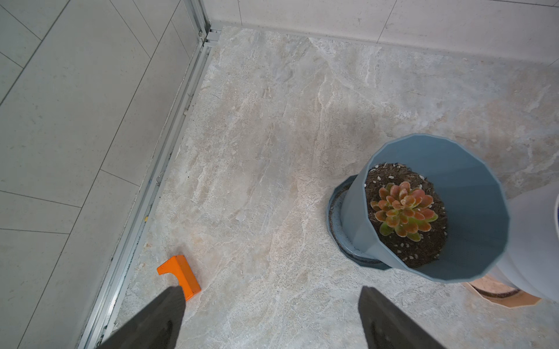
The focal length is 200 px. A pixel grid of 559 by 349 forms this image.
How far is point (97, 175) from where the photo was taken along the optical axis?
0.30m

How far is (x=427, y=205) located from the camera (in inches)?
8.63

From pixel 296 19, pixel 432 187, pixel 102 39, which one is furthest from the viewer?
pixel 296 19

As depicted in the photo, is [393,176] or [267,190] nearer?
[393,176]

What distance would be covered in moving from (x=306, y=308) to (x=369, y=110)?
335 mm

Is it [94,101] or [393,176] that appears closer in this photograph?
[393,176]

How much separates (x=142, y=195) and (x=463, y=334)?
0.55 metres

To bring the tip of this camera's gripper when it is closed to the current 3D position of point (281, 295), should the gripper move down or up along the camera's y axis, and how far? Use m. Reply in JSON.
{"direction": "down", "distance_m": 0.104}

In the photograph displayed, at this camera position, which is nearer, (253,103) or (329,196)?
(329,196)

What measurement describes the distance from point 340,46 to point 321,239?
1.220ft

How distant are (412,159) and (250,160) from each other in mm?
238

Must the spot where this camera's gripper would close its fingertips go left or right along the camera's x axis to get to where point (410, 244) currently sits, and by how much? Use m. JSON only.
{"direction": "right", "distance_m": 0.164}

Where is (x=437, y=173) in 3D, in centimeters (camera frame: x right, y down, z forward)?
(20.6, -1.2, 24.2)

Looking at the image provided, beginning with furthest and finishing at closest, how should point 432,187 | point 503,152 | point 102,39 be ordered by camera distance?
1. point 503,152
2. point 102,39
3. point 432,187

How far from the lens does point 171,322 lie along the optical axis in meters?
0.08

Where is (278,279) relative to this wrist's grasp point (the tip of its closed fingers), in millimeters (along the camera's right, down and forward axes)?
(11, 85, 197)

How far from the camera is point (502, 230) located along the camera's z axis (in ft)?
0.60

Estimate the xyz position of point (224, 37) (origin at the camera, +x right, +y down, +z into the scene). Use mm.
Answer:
(-103, -299, 426)

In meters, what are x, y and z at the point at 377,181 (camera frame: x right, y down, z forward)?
(0.139, -0.002, 0.254)

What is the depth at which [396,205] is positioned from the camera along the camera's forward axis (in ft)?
0.73

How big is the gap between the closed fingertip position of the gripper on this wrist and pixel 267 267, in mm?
214

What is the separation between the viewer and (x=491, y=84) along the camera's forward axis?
372 millimetres

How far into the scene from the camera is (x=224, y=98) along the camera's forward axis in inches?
15.10

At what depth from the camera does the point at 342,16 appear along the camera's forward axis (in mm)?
397

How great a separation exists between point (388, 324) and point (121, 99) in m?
0.42

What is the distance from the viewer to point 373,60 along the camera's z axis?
396mm

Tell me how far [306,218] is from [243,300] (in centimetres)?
14.7
